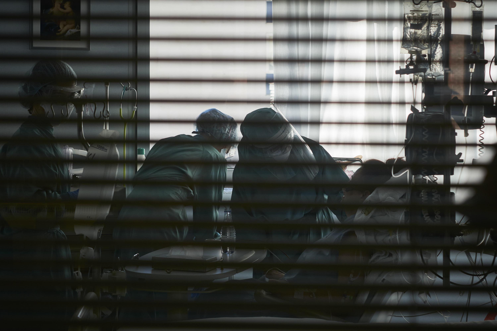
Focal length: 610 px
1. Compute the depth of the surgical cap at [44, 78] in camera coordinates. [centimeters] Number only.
253.3
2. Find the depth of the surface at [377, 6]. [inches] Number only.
99.9
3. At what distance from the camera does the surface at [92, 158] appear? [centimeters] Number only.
252.2
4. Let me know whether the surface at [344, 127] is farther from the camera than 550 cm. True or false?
False
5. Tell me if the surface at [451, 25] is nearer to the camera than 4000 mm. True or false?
True
